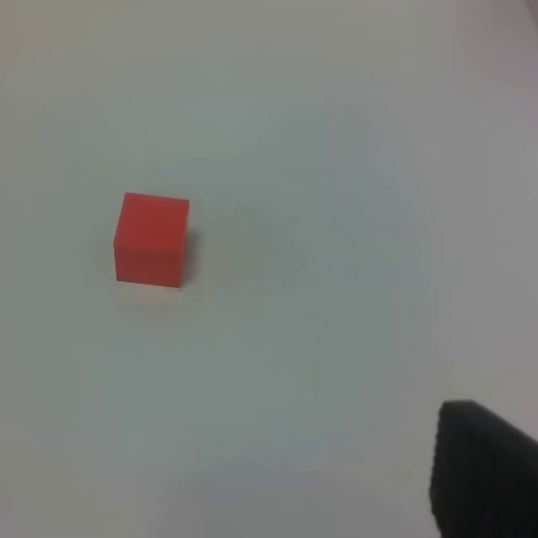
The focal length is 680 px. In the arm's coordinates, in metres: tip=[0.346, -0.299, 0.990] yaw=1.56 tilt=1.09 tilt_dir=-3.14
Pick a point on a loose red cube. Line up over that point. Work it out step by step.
Loose red cube: at (151, 240)
Spot straight below the gripper: below the image
Error right in the image ~ -0.015 m
Error up in the image ~ 0.204 m
Image right, in the arm's axes = (cos(yaw), sin(yaw)) = (cos(1.56), sin(1.56)) = (0.011, 1.000)
Image up, in the arm's axes = (-sin(yaw), cos(yaw)) = (-1.000, 0.011)
Move = error right * image right + error up * image up = -0.015 * (0.011, 1.000) + 0.204 * (-1.000, 0.011) = (-0.204, -0.013) m
Target = tip + move = (0.346, -0.299) + (-0.204, -0.013) = (0.142, -0.312) m
Length of the move = sqrt((-0.204)**2 + (-0.013)**2) = 0.204 m
Lined up to begin with (within 0.02 m)? 0.204 >= 0.02, so no
